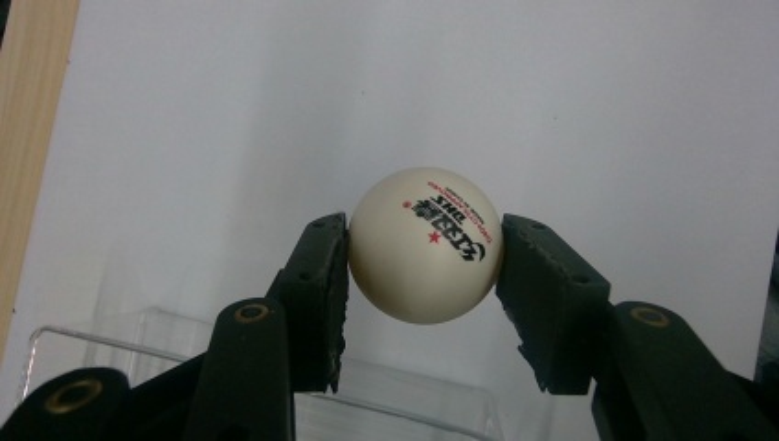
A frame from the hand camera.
how wide would u say the white ball is
A rough figure will do. -> 33 mm
camera to the white ball distance pls
A rough figure will do. -> 80 mm
